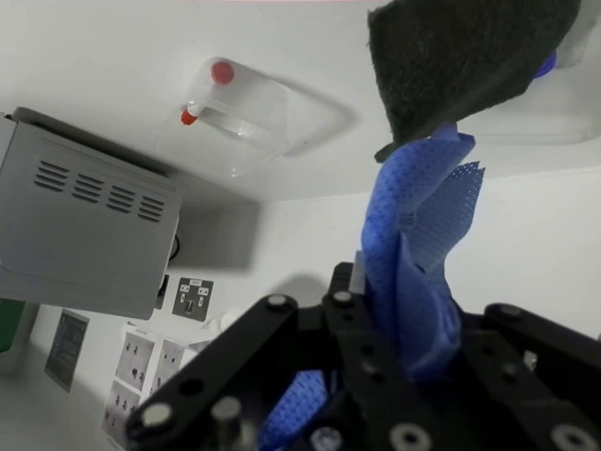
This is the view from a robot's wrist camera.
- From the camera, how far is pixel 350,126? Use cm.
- 50.4 centimetres.
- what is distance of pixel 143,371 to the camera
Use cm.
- 116.1 centimetres.
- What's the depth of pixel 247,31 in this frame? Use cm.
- 36.8 centimetres.
